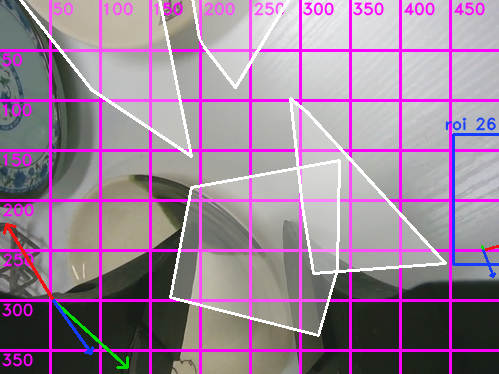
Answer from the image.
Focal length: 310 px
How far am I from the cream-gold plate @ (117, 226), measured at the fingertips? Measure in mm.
86 millimetres
